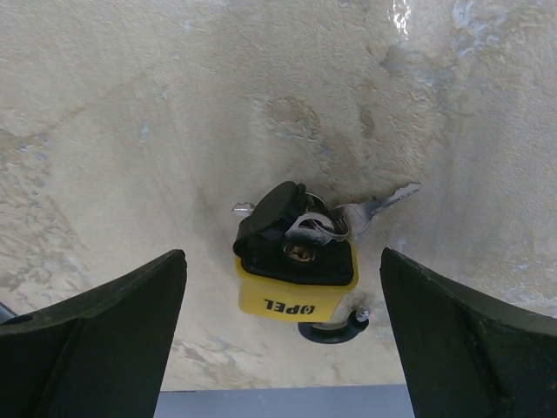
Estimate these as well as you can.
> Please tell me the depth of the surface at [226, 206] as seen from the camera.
approx. 14.9 cm
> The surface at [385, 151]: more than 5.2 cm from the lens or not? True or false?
true
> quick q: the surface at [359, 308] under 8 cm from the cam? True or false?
false
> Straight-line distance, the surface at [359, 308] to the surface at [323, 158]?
approx. 8.8 cm
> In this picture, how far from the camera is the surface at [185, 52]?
approx. 11.0 cm
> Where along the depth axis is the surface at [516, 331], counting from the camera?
approx. 6.1 cm
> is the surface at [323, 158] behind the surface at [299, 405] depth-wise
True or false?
false
